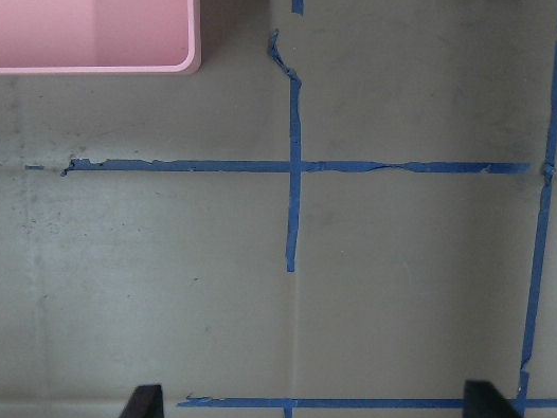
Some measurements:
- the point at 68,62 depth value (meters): 0.43
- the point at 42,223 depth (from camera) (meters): 0.46
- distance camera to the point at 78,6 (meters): 0.43
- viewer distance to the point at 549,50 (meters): 0.45
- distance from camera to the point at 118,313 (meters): 0.48
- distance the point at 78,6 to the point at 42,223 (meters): 0.20
